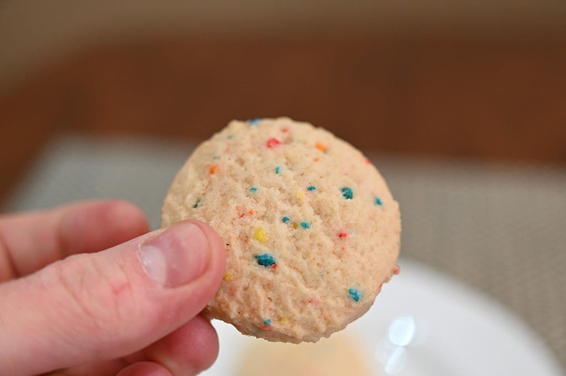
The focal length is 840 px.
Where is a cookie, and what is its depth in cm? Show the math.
Position in the image: (289, 226)
Endpoints: (218, 133), (359, 316)
Apparent size = √((359 − 218)² + (316 − 133)²) = 231 px
Actual size ≈ 5.3 cm
Depth = focal length × actual size / apparent size = 840 × 5.3 / 231 = 19.3 cm
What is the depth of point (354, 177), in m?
0.205
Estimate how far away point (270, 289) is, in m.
0.187
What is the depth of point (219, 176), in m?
0.201
